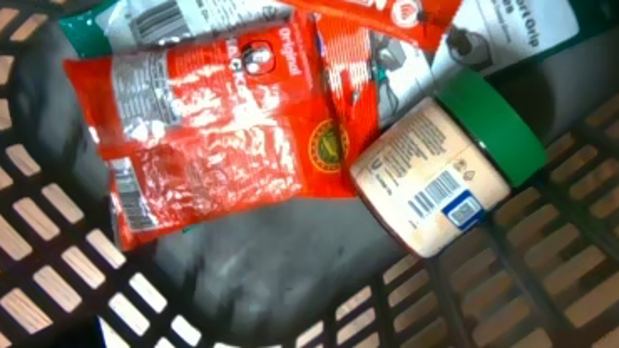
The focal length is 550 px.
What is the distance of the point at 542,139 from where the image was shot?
11.76 inches

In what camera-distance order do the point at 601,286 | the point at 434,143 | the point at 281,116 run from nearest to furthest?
the point at 601,286, the point at 434,143, the point at 281,116

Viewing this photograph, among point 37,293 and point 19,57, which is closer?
point 37,293

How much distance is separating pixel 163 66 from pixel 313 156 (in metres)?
0.091

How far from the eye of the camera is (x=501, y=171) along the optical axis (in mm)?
254

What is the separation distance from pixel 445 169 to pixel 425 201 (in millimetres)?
18

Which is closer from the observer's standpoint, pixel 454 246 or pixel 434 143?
pixel 434 143

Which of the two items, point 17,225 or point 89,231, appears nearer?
point 17,225

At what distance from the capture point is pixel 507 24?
11.20 inches

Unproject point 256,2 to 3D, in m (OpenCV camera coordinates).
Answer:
(-0.028, -0.093, 0.296)

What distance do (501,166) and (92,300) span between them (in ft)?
0.716

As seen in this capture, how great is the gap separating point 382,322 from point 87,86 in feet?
0.647

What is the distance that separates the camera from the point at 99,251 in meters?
0.319

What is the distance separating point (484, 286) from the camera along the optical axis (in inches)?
9.52

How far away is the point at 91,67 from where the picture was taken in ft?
0.974

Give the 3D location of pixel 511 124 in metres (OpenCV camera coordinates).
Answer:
(0.095, -0.023, 0.247)

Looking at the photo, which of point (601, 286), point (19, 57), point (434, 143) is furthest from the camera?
point (19, 57)

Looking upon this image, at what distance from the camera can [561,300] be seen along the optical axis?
0.657 ft

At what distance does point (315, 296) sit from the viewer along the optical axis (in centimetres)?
34.4

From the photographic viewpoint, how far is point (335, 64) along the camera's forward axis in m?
0.286

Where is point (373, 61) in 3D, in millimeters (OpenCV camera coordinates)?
(35, -61, 289)

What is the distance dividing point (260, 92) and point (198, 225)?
0.337 ft

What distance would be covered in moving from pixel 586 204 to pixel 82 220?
0.268 metres
